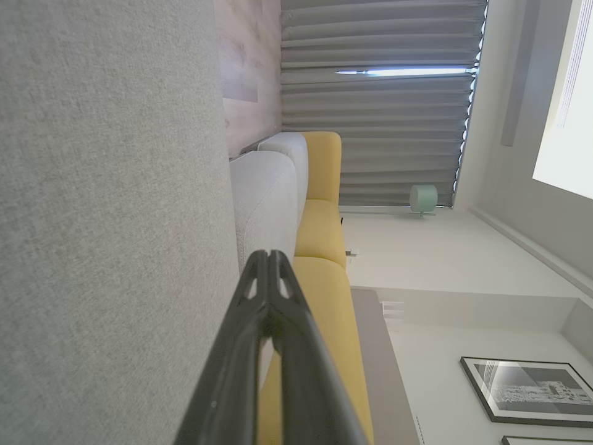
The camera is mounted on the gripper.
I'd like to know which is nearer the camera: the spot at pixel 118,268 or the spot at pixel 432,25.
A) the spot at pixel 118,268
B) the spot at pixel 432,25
A) the spot at pixel 118,268
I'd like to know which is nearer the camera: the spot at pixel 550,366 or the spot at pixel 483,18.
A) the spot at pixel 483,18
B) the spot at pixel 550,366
B) the spot at pixel 550,366
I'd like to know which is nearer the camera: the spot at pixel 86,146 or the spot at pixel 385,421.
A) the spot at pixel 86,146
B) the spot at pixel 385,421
A) the spot at pixel 86,146
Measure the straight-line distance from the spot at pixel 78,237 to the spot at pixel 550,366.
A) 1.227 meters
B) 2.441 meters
B) 2.441 meters
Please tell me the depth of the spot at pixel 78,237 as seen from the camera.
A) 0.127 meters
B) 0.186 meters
A) 0.127 meters
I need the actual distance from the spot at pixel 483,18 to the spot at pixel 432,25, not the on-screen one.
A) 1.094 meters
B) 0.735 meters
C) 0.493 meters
C) 0.493 meters
